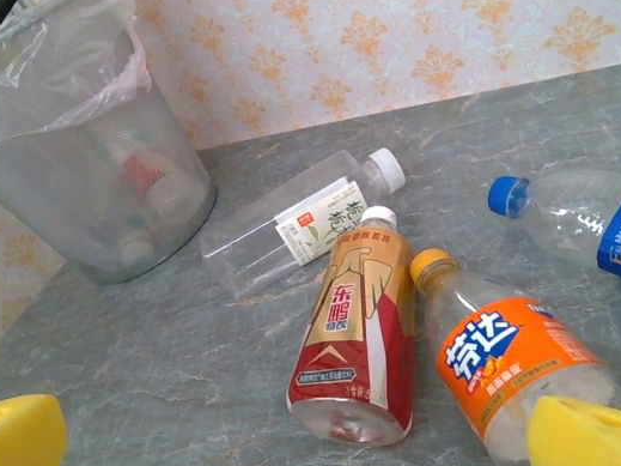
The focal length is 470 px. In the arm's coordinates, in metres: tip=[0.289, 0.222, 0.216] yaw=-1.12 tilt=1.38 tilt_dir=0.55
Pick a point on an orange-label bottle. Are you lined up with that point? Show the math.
Orange-label bottle: at (511, 367)
Spot straight below the gripper: below the image
Error right in the image ≈ 0.049 m
Error up in the image ≈ 0.084 m
Image right, in the arm's axes = (cos(yaw), sin(yaw)) = (cos(-1.12), sin(-1.12)) = (0.436, -0.900)
Image up, in the arm's axes = (-sin(yaw), cos(yaw)) = (0.900, 0.436)
Move = error right × image right + error up × image up = 0.049 × (0.436, -0.900) + 0.084 × (0.900, 0.436) = (0.097, -0.007) m
New position = tip + move = (0.289, 0.222) + (0.097, -0.007) = (0.386, 0.215) m
Distance to move = √(0.097² + (-0.007)²) = 0.097 m
Lined up (within 0.02 m)? 0.097 ≥ 0.02, so no
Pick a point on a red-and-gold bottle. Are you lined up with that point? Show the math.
Red-and-gold bottle: at (361, 331)
Spot straight below the gripper: below the image
Error right in the image ≈ -0.021 m
Error up in the image ≈ 0.134 m
Image right, in the arm's axes = (cos(yaw), sin(yaw)) = (cos(-1.12), sin(-1.12)) = (0.436, -0.900)
Image up, in the arm's axes = (-sin(yaw), cos(yaw)) = (0.900, 0.436)
Move = error right × image right + error up × image up = -0.021 × (0.436, -0.900) + 0.134 × (0.900, 0.436) = (0.111, 0.077) m
New position = tip + move = (0.289, 0.222) + (0.111, 0.077) = (0.400, 0.299) m
Distance to move = √(0.111² + 0.077²) = 0.135 m
Lined up (within 0.02 m)? 0.135 ≥ 0.02, so no
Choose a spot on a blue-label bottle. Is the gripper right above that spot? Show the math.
Blue-label bottle: at (601, 228)
Spot straight below the gripper: below the image
Error right in the image ≈ 0.130 m
Error up in the image ≈ 0.172 m
Image right, in the arm's axes = (cos(yaw), sin(yaw)) = (cos(-1.12), sin(-1.12)) = (0.436, -0.900)
Image up, in the arm's axes = (-sin(yaw), cos(yaw)) = (0.900, 0.436)
Move = error right × image right + error up × image up = 0.130 × (0.436, -0.900) + 0.172 × (0.900, 0.436) = (0.211, -0.042) m
New position = tip + move = (0.289, 0.222) + (0.211, -0.042) = (0.500, 0.180) m
Distance to move = √(0.211² + (-0.042)²) = 0.215 m
Lined up (within 0.02 m)? 0.215 ≥ 0.02, so no
